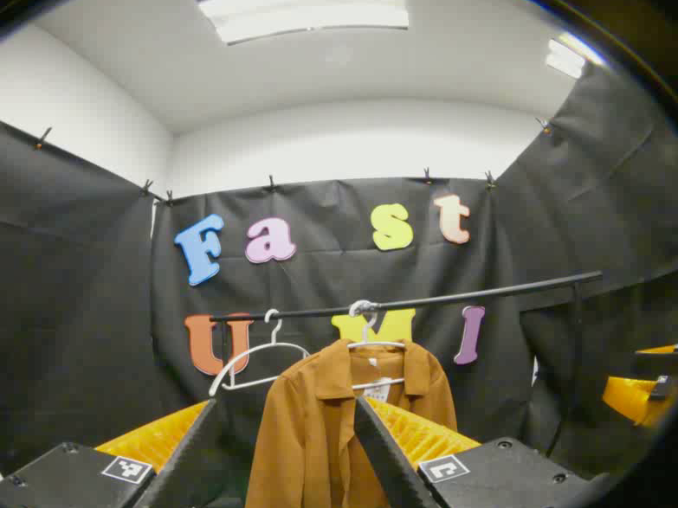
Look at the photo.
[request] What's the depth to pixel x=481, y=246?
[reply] 1158 mm
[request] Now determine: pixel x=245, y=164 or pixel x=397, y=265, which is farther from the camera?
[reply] Pixel x=245, y=164
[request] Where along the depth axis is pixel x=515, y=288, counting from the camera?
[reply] 408 mm
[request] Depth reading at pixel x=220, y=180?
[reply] 1743 mm
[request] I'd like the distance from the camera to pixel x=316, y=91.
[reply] 1895 mm
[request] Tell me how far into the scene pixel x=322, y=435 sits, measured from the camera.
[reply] 386 mm
